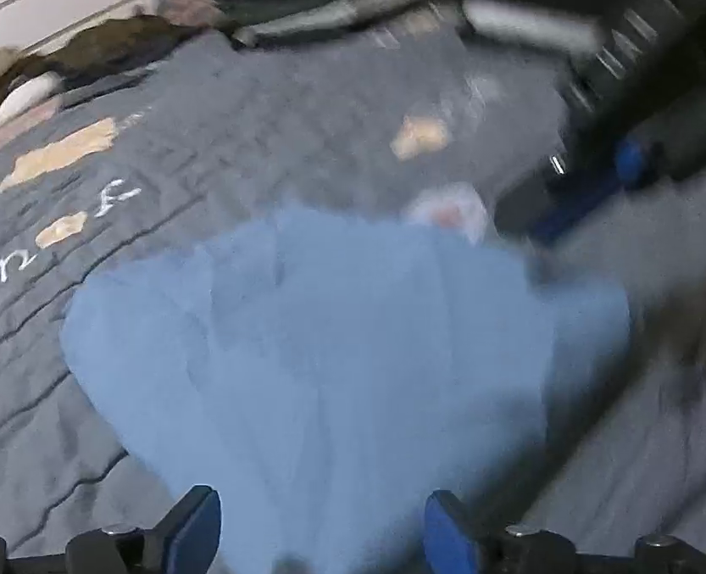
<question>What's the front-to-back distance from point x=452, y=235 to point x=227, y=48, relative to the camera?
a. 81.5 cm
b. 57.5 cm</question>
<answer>a</answer>
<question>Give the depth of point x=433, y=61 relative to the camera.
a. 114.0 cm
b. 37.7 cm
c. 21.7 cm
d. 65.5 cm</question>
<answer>d</answer>
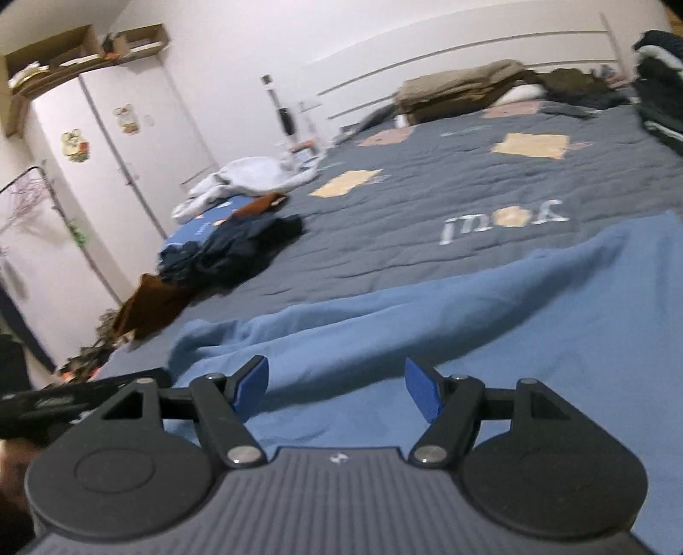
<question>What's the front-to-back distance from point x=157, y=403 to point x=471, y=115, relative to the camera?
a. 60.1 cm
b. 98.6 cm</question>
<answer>b</answer>
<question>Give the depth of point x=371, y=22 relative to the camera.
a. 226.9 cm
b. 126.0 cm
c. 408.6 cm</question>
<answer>b</answer>
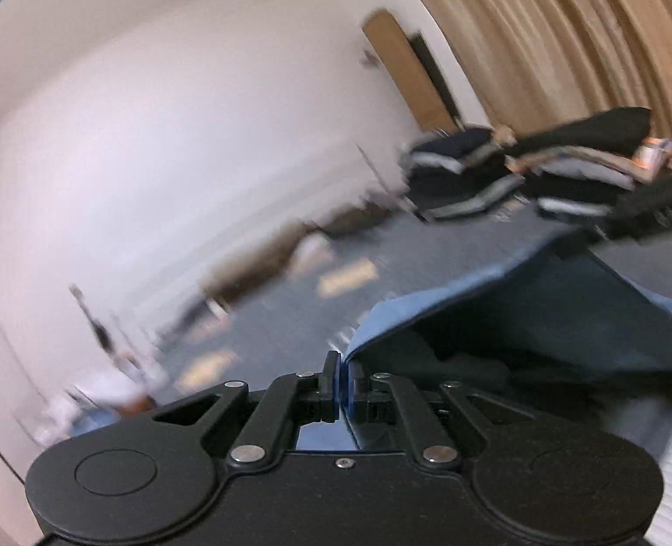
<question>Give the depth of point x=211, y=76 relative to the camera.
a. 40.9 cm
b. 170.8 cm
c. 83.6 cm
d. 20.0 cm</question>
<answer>b</answer>
